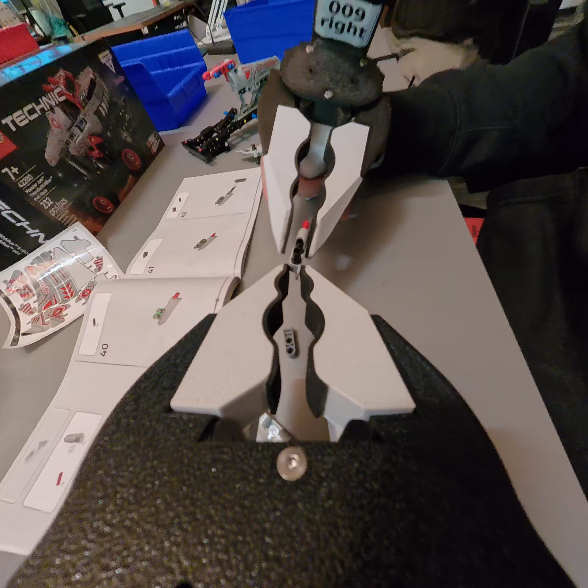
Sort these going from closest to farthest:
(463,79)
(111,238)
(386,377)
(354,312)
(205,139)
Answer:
1. (386,377)
2. (354,312)
3. (463,79)
4. (111,238)
5. (205,139)

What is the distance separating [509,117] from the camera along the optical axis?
0.739ft

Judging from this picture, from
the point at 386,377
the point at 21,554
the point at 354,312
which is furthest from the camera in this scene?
the point at 21,554

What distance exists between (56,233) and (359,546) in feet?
1.25

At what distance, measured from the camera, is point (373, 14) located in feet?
0.51

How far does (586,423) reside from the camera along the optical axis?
0.470 feet

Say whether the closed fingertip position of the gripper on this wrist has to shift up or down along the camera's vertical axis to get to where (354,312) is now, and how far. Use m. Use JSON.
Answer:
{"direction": "down", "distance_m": 0.022}

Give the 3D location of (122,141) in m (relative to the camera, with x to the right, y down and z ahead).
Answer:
(-0.248, -0.222, 0.358)

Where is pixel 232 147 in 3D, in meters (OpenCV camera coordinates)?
(-0.099, -0.235, 0.396)

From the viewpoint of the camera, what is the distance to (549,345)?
16.9 cm

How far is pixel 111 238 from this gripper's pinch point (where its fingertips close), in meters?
0.28

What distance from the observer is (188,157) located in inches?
15.88

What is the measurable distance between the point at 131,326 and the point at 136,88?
45.9 cm

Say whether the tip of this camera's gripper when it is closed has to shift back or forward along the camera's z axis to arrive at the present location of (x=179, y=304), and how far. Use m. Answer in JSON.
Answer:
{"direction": "forward", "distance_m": 0.050}

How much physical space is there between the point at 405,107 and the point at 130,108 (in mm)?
393

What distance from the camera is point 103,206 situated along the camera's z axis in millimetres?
328

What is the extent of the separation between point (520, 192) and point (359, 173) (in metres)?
0.19

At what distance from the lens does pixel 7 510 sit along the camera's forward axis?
6.04 inches

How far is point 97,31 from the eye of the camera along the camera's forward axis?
2378 mm

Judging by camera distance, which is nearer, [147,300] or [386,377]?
[386,377]

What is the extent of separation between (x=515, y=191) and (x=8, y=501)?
46.8cm

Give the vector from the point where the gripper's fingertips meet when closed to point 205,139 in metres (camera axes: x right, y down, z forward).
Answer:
(-0.141, -0.232, 0.241)

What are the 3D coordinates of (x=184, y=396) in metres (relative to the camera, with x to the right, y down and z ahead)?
(-0.030, 0.028, 0.067)

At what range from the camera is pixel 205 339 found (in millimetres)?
85

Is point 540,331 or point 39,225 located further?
point 39,225

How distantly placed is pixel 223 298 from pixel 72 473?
14.7 centimetres
